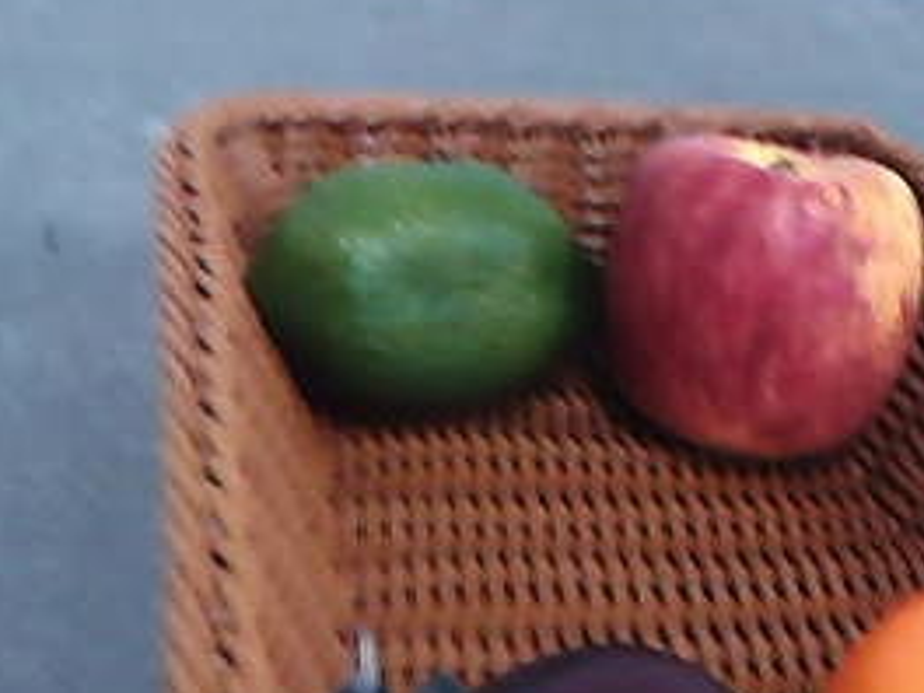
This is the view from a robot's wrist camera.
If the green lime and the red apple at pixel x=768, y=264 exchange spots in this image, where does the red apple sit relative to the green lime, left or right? left
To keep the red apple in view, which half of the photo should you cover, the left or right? left
